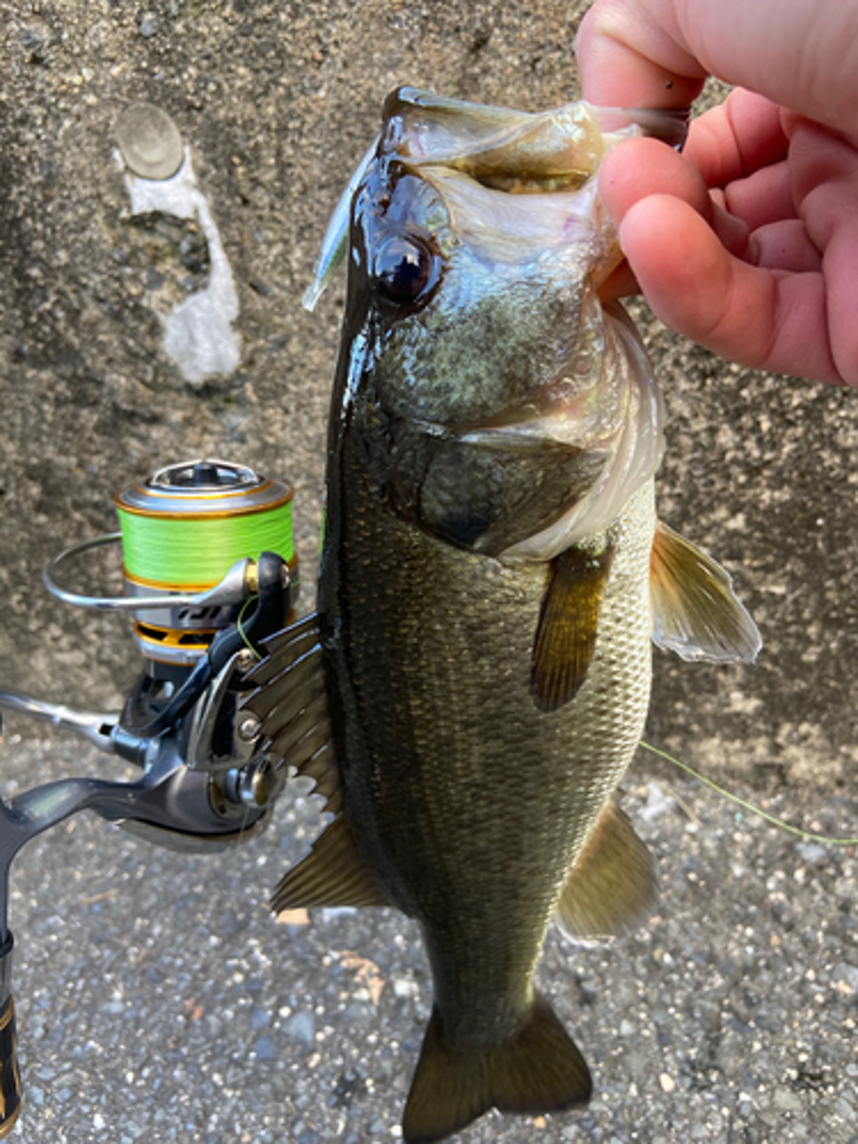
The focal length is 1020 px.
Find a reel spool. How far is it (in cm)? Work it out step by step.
Position in the image: (191, 557)
Edge pixels: (131, 614), (284, 481)
Size in pixels = √((284 - 131)² + (614 - 481)²) = 203 px
Actual size ≈ 5.1 cm
Distance from the camera = focal length × actual size / size in pixels = 1020 × 5.1 / 203 = 25.6 cm
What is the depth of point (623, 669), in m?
0.20
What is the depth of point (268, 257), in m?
0.31
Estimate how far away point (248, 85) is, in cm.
29.3
